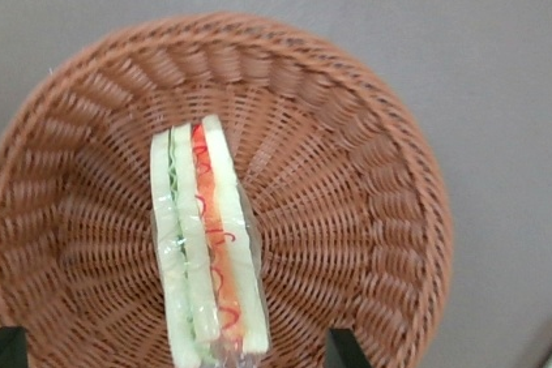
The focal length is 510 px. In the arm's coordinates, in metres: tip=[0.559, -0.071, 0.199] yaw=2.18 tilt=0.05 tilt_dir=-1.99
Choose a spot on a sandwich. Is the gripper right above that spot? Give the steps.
Sandwich: at (206, 260)
Going straight down, the gripper lands at: (197, 255)
Offset right in the picture: about 0.005 m
Offset up in the picture: about -0.003 m
Picture right, in the arm's axes = (cos(yaw), sin(yaw)) = (cos(2.18), sin(2.18)) = (-0.572, 0.820)
Picture up, in the arm's axes = (-sin(yaw), cos(yaw)) = (-0.820, -0.572)
Move = offset right * picture right + offset up * picture up = 0.005 * (-0.572, 0.820) + (-0.003) * (-0.820, -0.572) = (0.000, 0.006) m
Target = tip + move = (0.559, -0.071) + (0.000, 0.006) = (0.559, -0.065) m
Distance to move = sqrt(0.000^2 + 0.006^2) = 0.006 m
Lined up (within 0.02 m)? 0.006 < 0.02, so yes
